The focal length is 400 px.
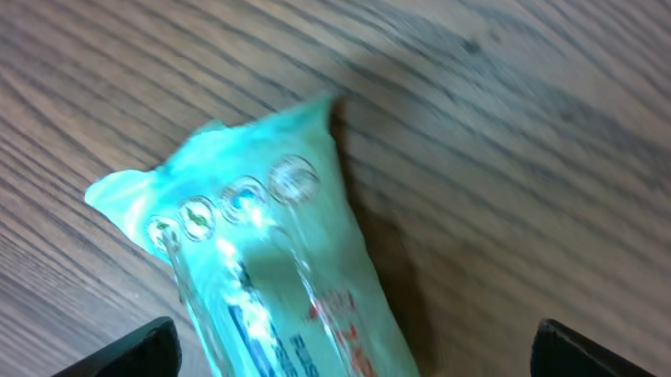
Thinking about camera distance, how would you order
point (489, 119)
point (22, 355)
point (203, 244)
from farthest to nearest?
point (22, 355), point (489, 119), point (203, 244)

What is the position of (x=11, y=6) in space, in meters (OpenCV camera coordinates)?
(-0.116, -0.065, 0.147)

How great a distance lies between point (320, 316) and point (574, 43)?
0.121 metres

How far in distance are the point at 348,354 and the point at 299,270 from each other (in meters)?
0.029

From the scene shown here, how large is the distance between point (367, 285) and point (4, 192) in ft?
0.483

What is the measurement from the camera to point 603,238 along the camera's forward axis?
0.450 ft

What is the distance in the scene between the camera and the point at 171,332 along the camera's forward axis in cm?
9.4

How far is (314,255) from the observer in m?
0.116

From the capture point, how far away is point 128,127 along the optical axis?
149 mm

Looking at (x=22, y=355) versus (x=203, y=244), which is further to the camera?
(x=22, y=355)

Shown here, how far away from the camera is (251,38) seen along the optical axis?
139 mm

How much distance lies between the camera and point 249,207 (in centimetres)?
11.4

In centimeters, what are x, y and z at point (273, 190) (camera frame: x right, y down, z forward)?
(-1.8, 0.1, 11.5)

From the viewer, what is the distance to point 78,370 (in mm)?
68

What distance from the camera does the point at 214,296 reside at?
11.5 centimetres

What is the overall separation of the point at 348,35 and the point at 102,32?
0.291 ft

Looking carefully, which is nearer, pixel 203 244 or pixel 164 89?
pixel 203 244

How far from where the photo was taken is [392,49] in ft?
0.443

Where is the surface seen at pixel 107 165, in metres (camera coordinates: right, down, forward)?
(-0.086, -0.009, 0.153)

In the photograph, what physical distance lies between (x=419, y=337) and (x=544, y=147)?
85 millimetres

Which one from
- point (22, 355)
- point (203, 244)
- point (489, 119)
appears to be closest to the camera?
point (203, 244)

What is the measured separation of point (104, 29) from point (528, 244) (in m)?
0.172
